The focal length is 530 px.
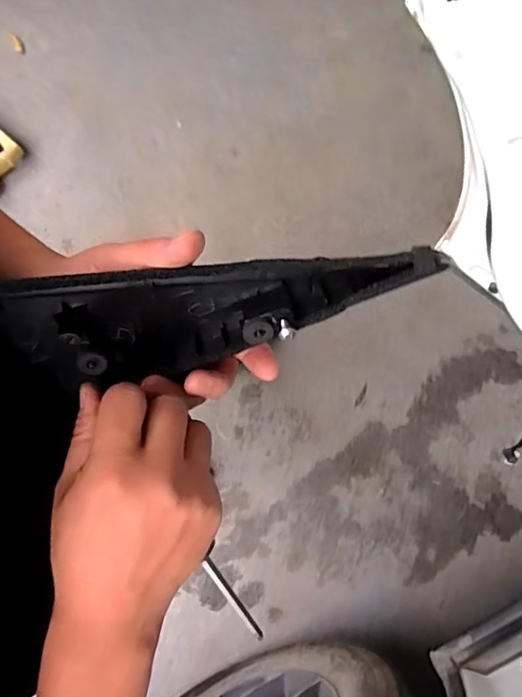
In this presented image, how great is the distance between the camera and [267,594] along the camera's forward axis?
130.7 centimetres

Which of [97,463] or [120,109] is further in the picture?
[120,109]

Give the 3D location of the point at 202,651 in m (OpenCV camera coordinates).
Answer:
(-0.143, 0.708, 1.250)

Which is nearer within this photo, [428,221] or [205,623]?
[205,623]

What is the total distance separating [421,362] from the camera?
55.85 inches

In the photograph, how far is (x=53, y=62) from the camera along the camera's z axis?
5.010ft

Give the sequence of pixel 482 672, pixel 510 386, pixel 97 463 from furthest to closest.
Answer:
pixel 510 386 > pixel 482 672 > pixel 97 463

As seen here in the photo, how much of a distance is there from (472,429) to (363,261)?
123.8cm

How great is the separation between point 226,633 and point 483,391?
34.02 inches

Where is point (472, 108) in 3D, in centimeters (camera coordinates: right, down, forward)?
(22.8, -26.4, 60.0)

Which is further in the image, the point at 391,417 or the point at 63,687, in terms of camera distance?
the point at 391,417

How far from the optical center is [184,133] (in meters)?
1.52

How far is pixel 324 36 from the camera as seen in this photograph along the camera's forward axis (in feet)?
5.04

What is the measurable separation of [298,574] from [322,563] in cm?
6.6

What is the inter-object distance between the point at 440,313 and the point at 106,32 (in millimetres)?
1239

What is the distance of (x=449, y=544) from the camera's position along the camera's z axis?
1.33 m

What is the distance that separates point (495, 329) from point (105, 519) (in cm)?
135.1

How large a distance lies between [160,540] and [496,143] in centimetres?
58.7

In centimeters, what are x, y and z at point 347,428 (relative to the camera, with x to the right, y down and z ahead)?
(21.2, 20.2, 137.2)

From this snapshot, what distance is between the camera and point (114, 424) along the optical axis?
25.6cm

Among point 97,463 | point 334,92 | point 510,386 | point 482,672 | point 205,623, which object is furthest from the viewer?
point 334,92

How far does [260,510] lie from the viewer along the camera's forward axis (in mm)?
1345

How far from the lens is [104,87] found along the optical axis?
151.4 centimetres
